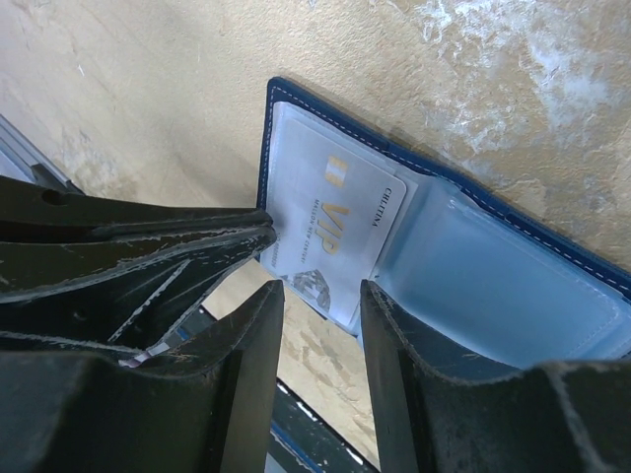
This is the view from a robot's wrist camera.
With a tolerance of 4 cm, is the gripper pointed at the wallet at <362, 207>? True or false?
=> true
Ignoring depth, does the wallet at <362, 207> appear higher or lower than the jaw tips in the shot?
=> higher
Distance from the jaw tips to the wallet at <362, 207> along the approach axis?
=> 19 mm
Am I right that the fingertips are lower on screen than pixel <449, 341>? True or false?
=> false
